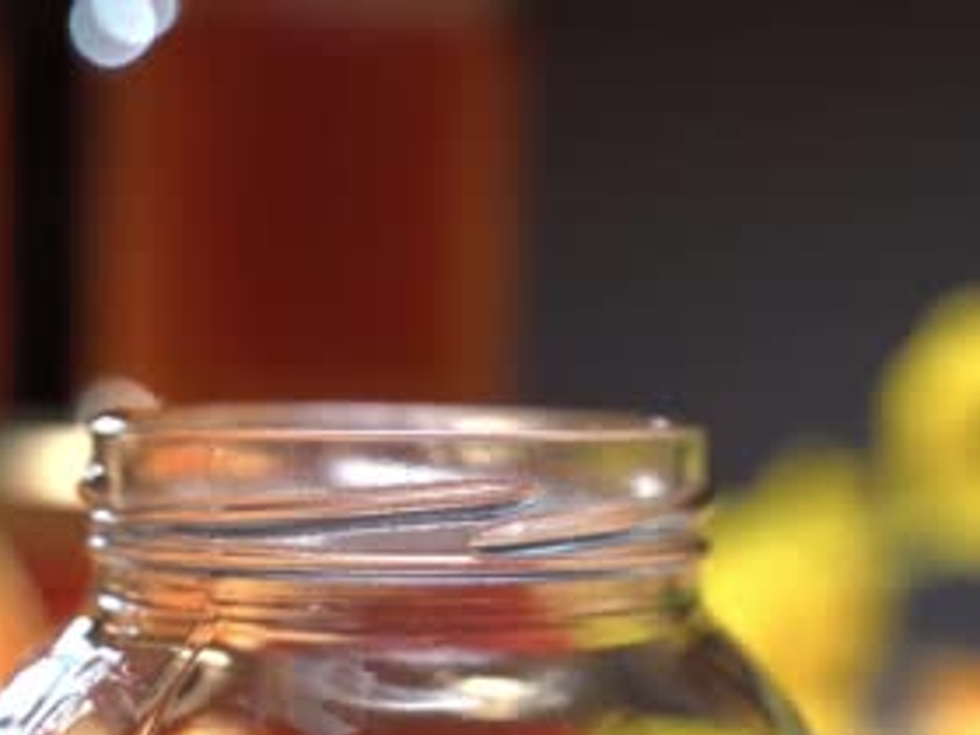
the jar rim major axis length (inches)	2
